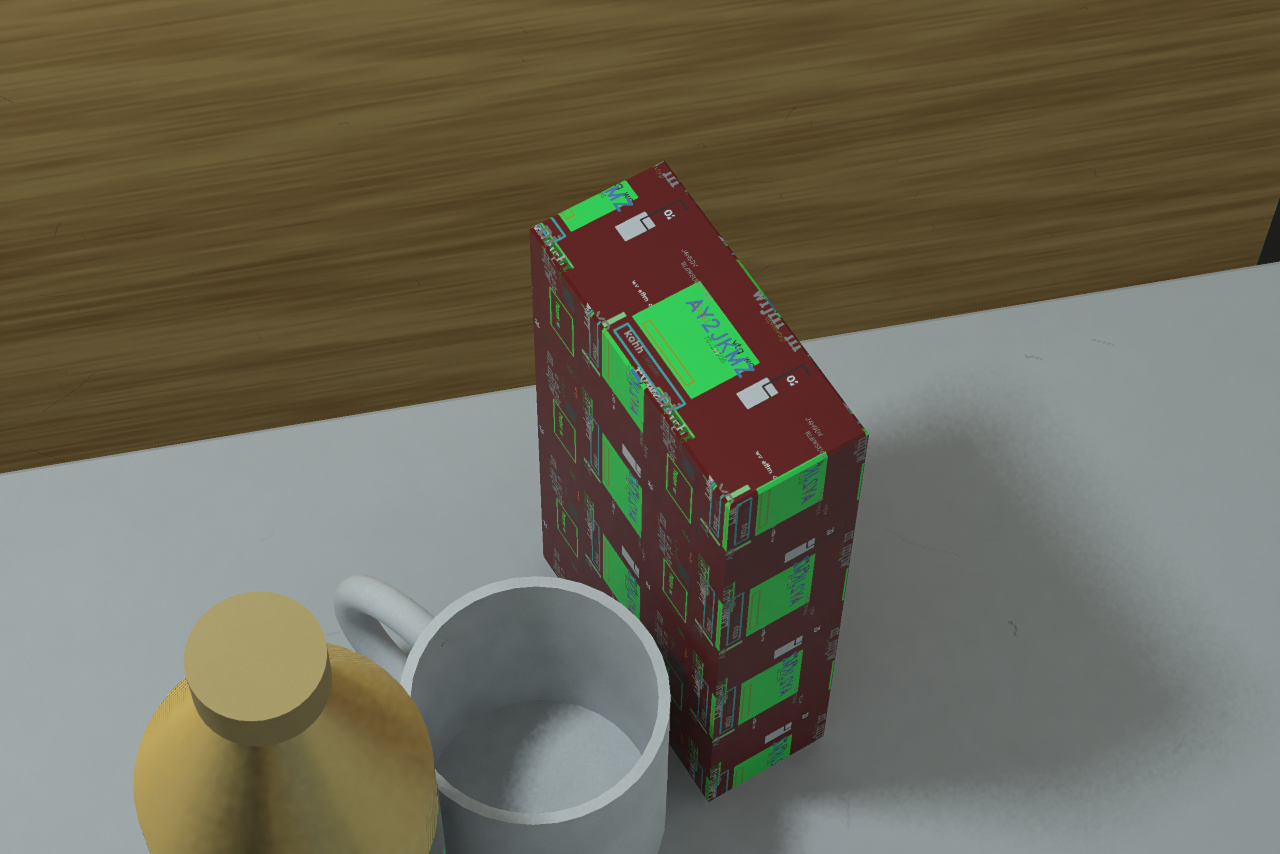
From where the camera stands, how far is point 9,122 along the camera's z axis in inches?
40.31

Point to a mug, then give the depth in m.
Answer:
(529, 712), 0.847 m

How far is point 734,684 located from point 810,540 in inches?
2.52

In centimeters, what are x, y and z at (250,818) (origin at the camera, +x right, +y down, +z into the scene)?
(-8.4, 8.5, 65.4)

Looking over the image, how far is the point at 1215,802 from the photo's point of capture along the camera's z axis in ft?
2.755

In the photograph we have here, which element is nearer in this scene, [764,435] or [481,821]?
[764,435]

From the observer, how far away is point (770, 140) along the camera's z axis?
1.123 meters

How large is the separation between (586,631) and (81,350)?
16.23 inches

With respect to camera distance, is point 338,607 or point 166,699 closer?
point 166,699

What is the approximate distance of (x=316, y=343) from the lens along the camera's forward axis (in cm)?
118.3

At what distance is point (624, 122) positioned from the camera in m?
1.095

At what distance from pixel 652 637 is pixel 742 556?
0.074 meters

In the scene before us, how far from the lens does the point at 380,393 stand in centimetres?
122.6

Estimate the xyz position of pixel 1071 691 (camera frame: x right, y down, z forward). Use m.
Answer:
(0.122, 0.075, 0.856)

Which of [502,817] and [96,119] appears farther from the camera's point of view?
[96,119]

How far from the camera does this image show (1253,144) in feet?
3.912

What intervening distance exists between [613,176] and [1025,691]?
0.338m

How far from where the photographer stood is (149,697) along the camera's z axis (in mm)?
853
